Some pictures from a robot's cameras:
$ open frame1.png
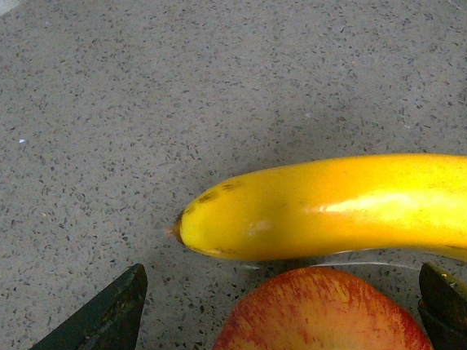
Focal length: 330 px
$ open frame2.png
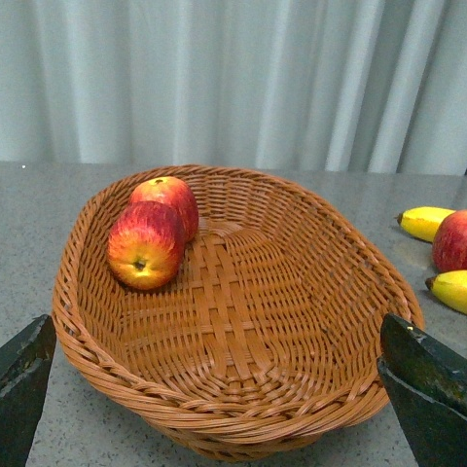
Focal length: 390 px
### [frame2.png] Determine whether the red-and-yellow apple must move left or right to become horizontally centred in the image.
Right.

